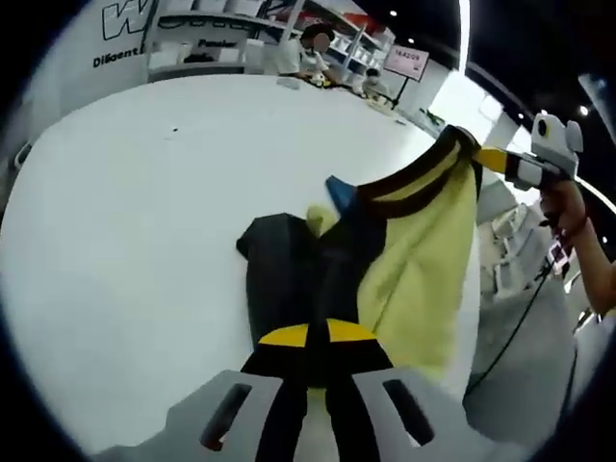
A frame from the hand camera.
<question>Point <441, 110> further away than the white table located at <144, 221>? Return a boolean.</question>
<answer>True</answer>
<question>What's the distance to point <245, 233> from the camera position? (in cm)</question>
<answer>It's roughly 17.7 centimetres from the lens.</answer>
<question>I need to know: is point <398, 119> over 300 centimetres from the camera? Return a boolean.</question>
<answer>False</answer>
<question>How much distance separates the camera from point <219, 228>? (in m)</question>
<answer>Roughly 0.184 metres.</answer>
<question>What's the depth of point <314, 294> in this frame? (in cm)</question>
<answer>The depth is 12.5 centimetres.</answer>
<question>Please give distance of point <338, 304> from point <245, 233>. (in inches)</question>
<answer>They're about 4.1 inches apart.</answer>
